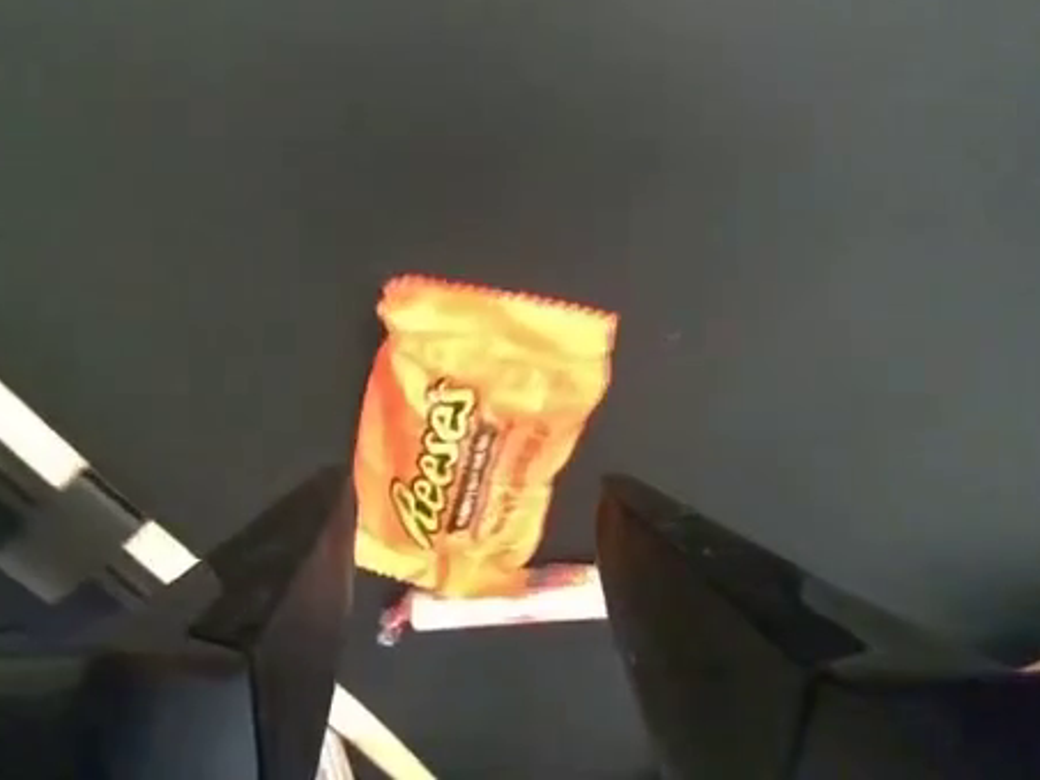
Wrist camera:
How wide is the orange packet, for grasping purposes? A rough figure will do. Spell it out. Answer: Five centimetres
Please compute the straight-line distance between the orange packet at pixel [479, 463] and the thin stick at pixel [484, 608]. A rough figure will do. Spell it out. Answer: Five centimetres
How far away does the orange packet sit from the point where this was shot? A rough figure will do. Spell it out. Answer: Eighteen centimetres
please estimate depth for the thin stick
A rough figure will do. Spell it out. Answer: Twenty centimetres
